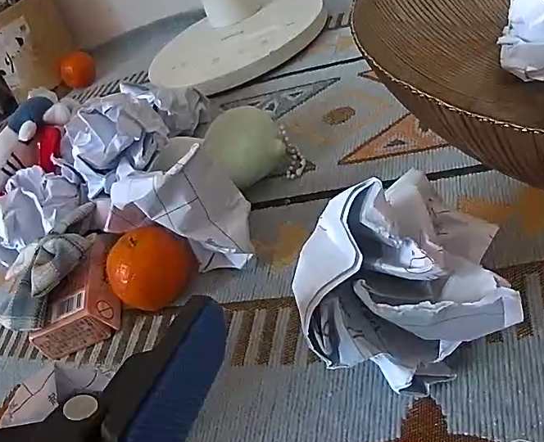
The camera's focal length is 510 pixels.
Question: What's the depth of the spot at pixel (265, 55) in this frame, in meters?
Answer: 0.341 meters

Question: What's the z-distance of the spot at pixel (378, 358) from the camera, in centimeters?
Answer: 13.7 centimeters

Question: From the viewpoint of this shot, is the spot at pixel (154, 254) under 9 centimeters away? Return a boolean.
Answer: false

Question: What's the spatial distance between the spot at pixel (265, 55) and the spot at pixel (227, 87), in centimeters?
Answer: 3.5 centimeters

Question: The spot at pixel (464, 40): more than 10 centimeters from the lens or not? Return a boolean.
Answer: true

